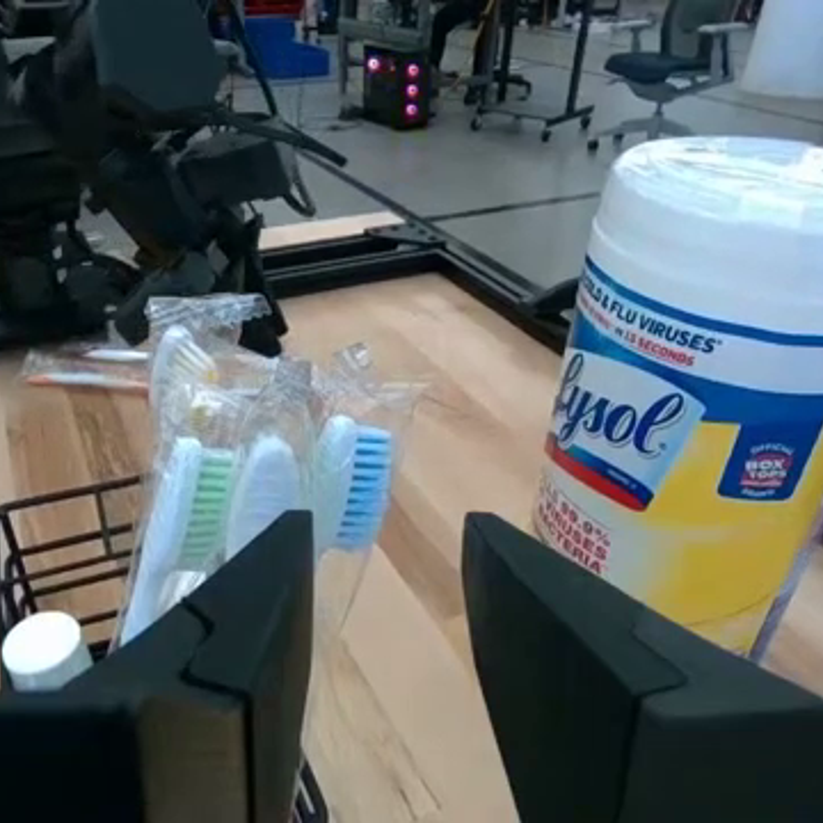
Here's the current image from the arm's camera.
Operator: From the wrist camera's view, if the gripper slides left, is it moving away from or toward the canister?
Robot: away from
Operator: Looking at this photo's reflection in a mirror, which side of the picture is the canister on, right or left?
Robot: left
